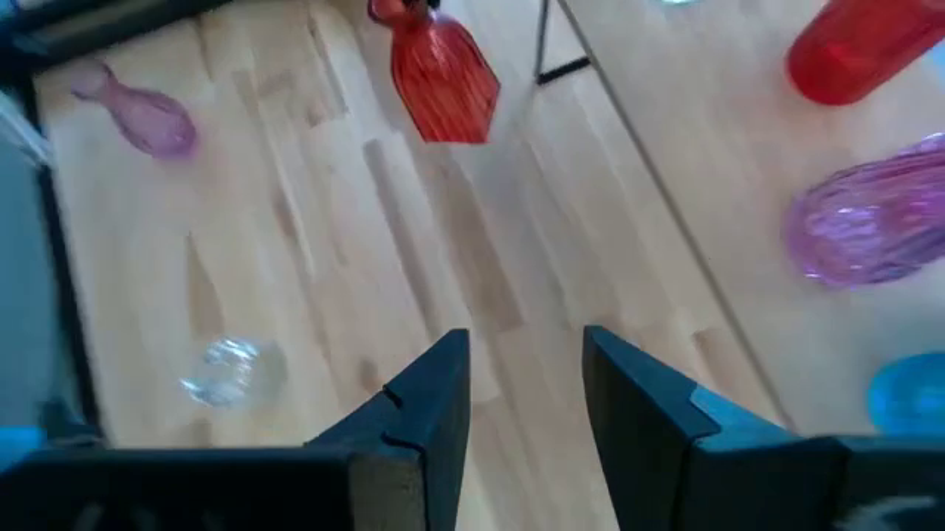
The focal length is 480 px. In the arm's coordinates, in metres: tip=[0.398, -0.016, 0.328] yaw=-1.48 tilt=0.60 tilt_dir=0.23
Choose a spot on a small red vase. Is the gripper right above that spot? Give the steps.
Small red vase: at (445, 75)
Going straight down, the gripper lands at: (529, 372)
Error right in the picture ≈ -0.047 m
Error up in the picture ≈ 0.174 m
Picture right, in the arm's axes = (cos(yaw), sin(yaw)) = (cos(-1.48), sin(-1.48)) = (0.091, -0.996)
Picture up, in the arm's axes = (-sin(yaw), cos(yaw)) = (0.996, 0.091)
Move = error right * picture right + error up * picture up = -0.047 * (0.091, -0.996) + 0.174 * (0.996, 0.091) = (0.169, 0.063) m
Target = tip + move = (0.398, -0.016) + (0.169, 0.063) = (0.567, 0.047) m
Length of the move = sqrt(0.169^2 + 0.063^2) = 0.180 m
Lined up (within 0.02 m)? 0.180 >= 0.02, so no
